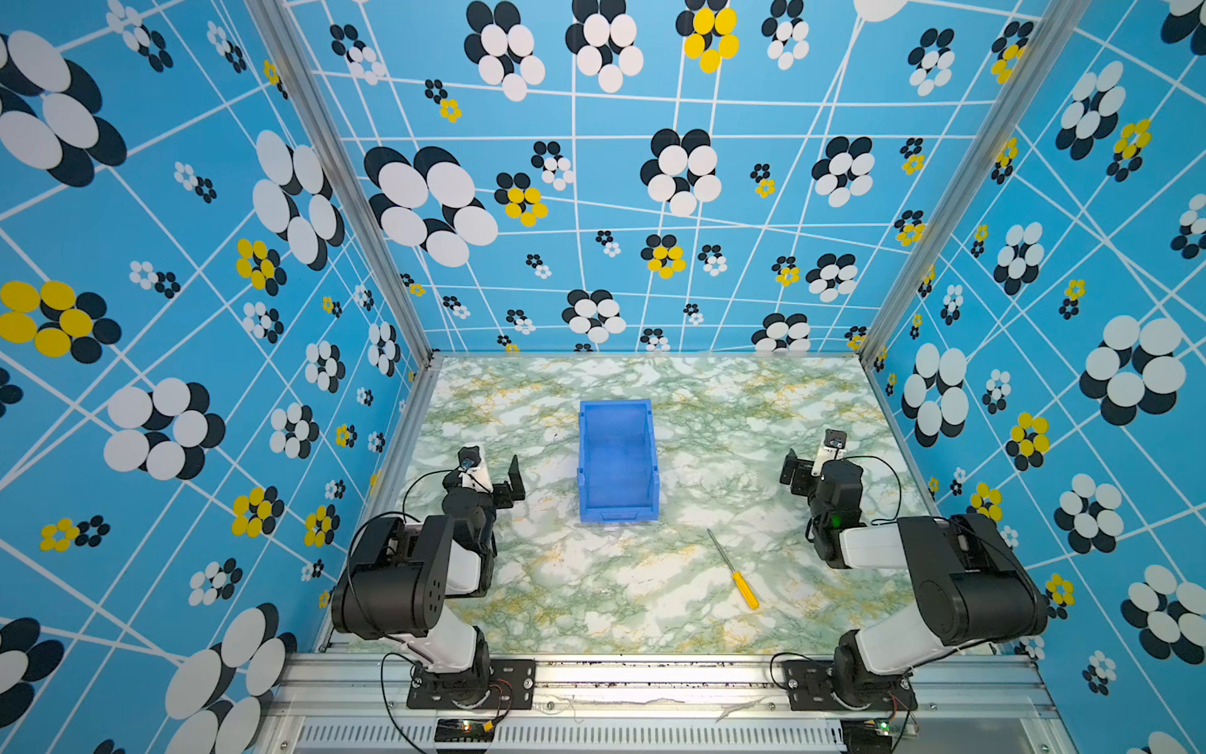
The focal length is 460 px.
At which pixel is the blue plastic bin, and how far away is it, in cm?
(617, 457), 102.7 cm
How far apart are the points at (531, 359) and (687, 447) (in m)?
0.475
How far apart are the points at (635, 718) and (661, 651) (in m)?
0.105
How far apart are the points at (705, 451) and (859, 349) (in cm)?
55.4
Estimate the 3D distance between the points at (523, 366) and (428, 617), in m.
0.802
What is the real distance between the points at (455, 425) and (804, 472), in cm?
76.8
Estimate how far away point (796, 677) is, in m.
0.749
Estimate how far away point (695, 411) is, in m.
1.107
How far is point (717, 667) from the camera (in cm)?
78.1
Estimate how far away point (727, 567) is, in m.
0.872
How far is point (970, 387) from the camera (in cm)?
91.2
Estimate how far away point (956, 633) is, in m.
0.449
